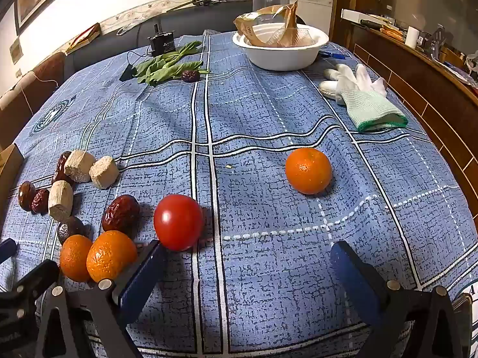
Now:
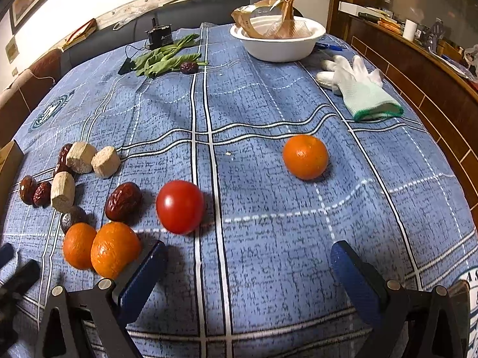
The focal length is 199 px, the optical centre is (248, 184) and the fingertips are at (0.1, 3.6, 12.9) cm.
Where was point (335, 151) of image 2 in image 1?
[339, 165]
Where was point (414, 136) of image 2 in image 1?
[419, 147]
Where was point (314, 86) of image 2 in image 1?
[318, 95]
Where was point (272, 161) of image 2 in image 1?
[273, 175]
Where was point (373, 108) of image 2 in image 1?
[377, 119]
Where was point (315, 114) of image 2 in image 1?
[318, 125]
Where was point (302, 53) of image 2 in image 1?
[304, 61]
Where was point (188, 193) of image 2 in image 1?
[187, 208]
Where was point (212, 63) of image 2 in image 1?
[214, 71]
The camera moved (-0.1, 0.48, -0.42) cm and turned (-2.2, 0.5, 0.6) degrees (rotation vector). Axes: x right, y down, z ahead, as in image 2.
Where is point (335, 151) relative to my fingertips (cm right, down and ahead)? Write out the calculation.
Match in image 1: (339, 165)
Lens distortion: small
With the camera's turn undone = (339, 165) rotated by (2.2, -0.5, -0.6) degrees = (337, 156)
Parallax in y = 156 − 151 = 5 px, too small to triangulate
Estimated depth ≈ 14.2 cm
Right of the camera ≈ 6.8 cm
Down from the camera ≈ -2.6 cm
From the fingertips = (right, down, depth) − fingertips = (6.8, -2.6, 14.2) − (0.1, 3.6, 12.9) = (6.7, -6.2, 1.3) cm
Between the fingers? no
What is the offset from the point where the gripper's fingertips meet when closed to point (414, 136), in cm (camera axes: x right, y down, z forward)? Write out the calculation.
Match in image 1: (419, 147)
Lens distortion: too large to triangulate
Estimated depth ≈ 15.6 cm
Right of the camera ≈ 18.3 cm
Down from the camera ≈ -5.3 cm
From the fingertips = (right, down, depth) − fingertips = (18.3, -5.3, 15.6) − (0.1, 3.6, 12.9) = (18.2, -8.9, 2.7) cm
Between the fingers? no
